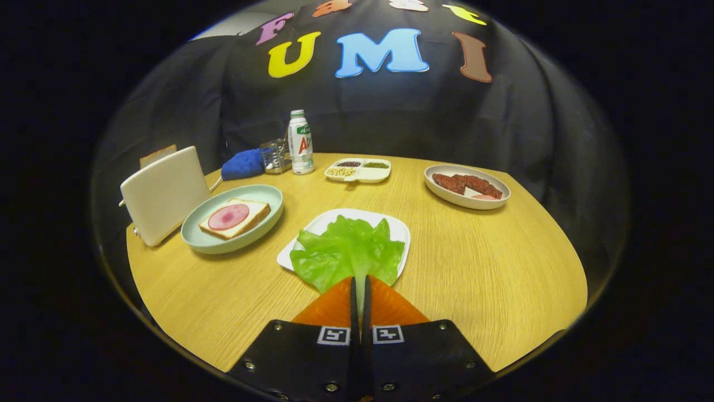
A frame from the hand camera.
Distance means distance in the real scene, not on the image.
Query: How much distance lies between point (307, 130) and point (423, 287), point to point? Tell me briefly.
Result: My estimate is 47.0 centimetres.
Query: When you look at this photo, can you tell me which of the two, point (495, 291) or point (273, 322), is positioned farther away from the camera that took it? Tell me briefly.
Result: That's point (495, 291).
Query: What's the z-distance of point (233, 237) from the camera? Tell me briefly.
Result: Its depth is about 21.1 centimetres.
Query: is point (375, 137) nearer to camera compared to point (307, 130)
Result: No.
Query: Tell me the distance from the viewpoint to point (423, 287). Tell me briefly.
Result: The camera is 17.4 centimetres from point (423, 287).
